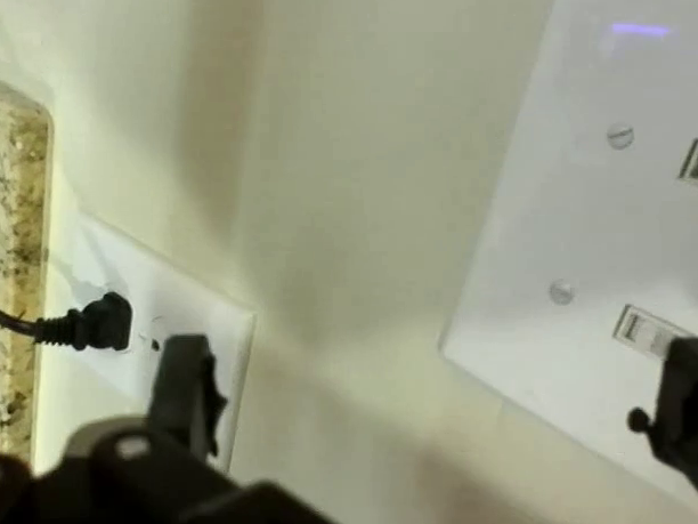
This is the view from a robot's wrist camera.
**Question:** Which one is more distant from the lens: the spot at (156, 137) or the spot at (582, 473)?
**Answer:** spot at (156, 137)

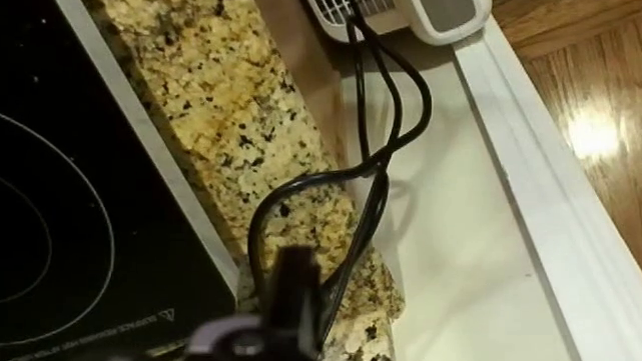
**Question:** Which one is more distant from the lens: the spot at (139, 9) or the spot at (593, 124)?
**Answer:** spot at (593, 124)

